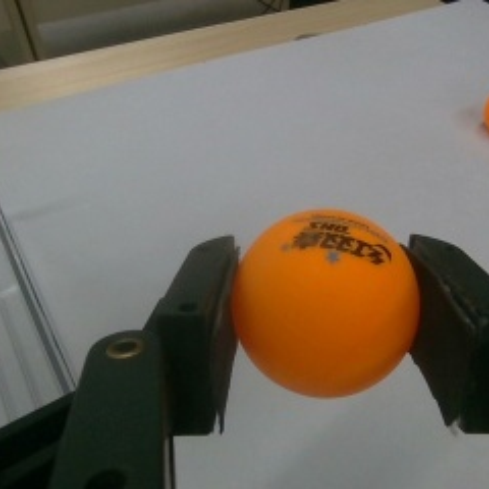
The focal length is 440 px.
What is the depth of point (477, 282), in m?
0.07
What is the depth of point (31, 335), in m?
0.21
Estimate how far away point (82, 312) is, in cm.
21.8
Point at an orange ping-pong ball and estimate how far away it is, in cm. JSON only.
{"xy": [324, 296], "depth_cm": 7.3}
